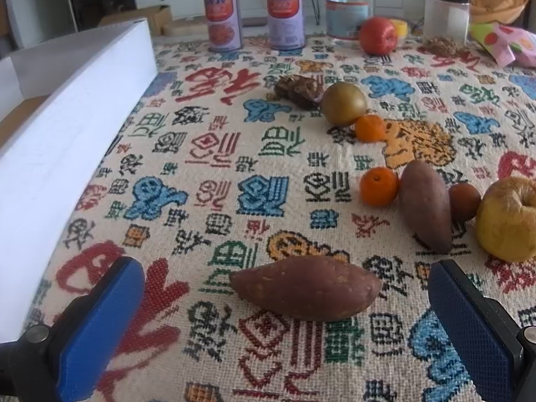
Q: To reach the yellow apple starting at the tangerine near column 379, row 184, which would be the wrong way to move in the image, left or right?
A: left
Q: Turned a quarter turn clockwise, would the tangerine near column 379, row 184 sit above the yellow apple in the picture?
A: yes
Q: Taking image rows numbered from the bottom, is the row of the sweet potato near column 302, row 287 minus the row of the yellow apple positive or negative?
A: negative
Q: Pushing a blind up over this picture from the bottom, which disappears first: the tangerine near column 379, row 184 or the sweet potato?
A: the sweet potato
